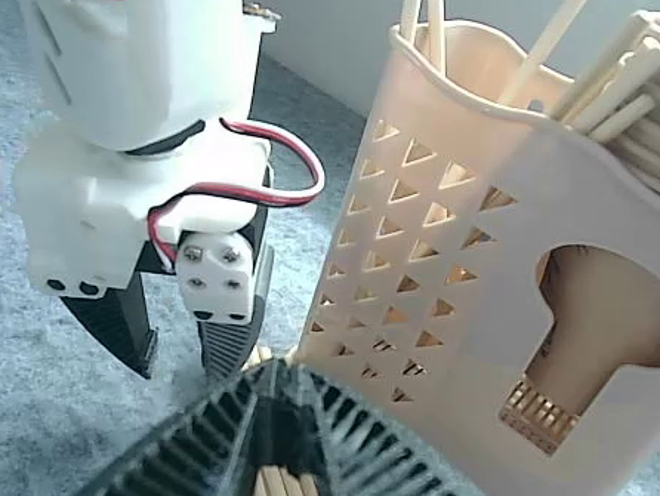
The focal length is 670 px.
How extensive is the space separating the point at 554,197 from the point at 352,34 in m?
0.435

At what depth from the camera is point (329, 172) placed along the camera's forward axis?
0.487 meters

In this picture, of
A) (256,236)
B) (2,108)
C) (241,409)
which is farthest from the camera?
(2,108)

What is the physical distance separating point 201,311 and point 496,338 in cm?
10.0

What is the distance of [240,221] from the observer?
0.179m

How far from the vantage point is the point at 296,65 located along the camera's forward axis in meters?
0.652

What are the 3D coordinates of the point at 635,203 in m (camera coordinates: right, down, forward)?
(0.084, -0.012, 0.185)

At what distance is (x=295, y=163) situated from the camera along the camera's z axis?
0.484 m

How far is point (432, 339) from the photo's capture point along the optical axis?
25.0 centimetres

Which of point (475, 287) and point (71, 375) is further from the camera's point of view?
point (71, 375)

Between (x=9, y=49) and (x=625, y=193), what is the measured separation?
466 mm

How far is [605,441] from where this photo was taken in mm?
215

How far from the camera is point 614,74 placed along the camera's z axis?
0.590 ft

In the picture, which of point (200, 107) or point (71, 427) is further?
point (71, 427)

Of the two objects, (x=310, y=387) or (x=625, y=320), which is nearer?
(x=310, y=387)

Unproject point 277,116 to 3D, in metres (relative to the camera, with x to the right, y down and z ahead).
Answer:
(-0.043, -0.108, 0.544)

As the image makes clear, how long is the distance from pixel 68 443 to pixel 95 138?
0.420 feet

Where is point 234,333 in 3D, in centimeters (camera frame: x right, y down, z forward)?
(-3.1, 2.8, 21.8)

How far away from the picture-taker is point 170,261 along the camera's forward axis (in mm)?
187

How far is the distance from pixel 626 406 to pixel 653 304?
0.034 m

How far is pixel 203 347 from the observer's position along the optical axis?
0.742 ft

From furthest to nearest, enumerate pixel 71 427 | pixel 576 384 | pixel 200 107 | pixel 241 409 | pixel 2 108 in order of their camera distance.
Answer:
1. pixel 2 108
2. pixel 71 427
3. pixel 576 384
4. pixel 200 107
5. pixel 241 409

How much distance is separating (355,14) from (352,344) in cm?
40.1
